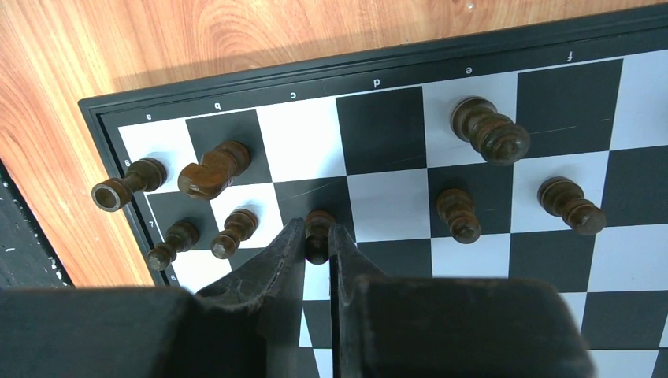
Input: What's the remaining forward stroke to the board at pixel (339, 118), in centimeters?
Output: approx. 3.4 cm
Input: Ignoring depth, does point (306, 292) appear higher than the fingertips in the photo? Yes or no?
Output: no
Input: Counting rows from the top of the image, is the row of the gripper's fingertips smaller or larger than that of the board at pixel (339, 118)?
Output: larger
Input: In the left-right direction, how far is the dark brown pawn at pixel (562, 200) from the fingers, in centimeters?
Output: right 9.7 cm
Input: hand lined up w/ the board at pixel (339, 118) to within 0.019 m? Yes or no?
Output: no
